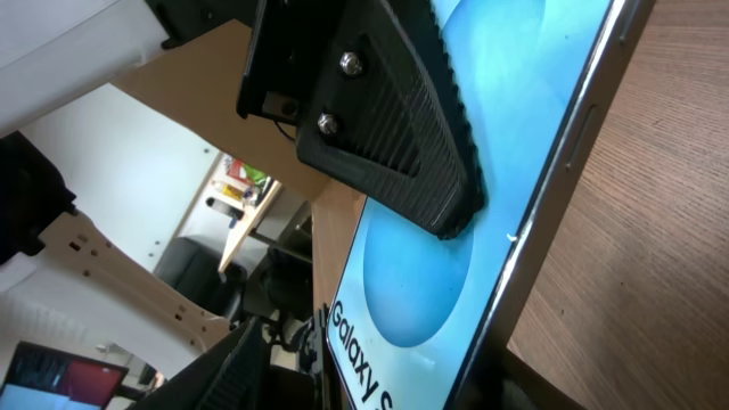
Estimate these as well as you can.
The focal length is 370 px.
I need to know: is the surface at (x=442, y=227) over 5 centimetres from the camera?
Yes
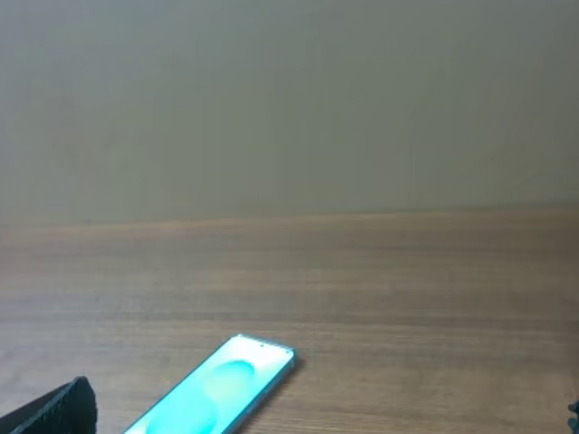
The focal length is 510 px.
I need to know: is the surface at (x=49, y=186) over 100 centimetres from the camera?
No
